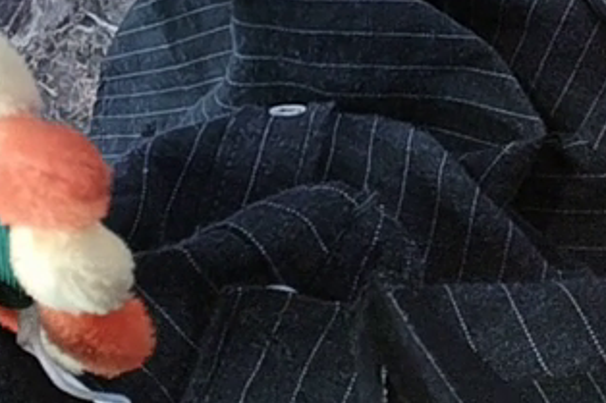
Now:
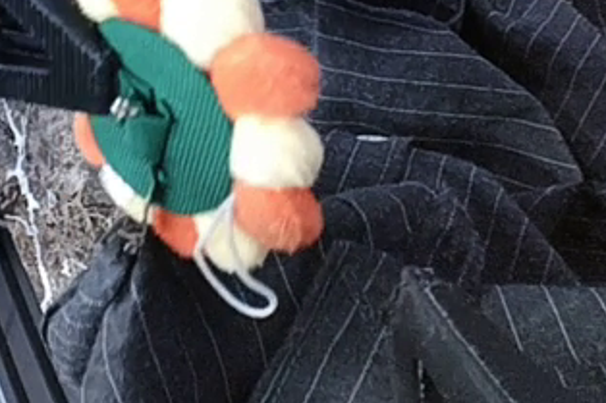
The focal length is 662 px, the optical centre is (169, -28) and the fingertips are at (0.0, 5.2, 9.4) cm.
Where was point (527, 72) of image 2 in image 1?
[475, 13]
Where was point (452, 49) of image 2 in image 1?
out of view
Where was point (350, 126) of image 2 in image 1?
[275, 88]
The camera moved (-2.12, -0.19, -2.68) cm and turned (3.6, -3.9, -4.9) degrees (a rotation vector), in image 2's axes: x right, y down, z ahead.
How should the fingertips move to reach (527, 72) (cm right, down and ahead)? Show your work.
Match in image 1: (475, 13)
Lens distortion: too large to triangulate
Depth ≈ 23.6 cm
Right of the camera ≈ 14.3 cm
Down from the camera ≈ 4.0 cm
From the fingertips = (right, down, depth) - fingertips = (14.3, 4.0, 23.6) - (0.0, 5.2, 9.4) = (14.3, -1.2, 14.2) cm
If I closed now, would that point be between the fingertips? no
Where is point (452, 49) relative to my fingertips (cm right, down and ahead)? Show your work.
Match in image 1: out of view, so can't triangulate
Depth ≈ 23.3 cm
Right of the camera ≈ 10.7 cm
Down from the camera ≈ 2.9 cm
From the fingertips = (right, down, depth) - fingertips = (10.7, 2.9, 23.3) - (0.0, 5.2, 9.4) = (10.7, -2.3, 13.9) cm
If I closed now, would that point be between the fingertips? no
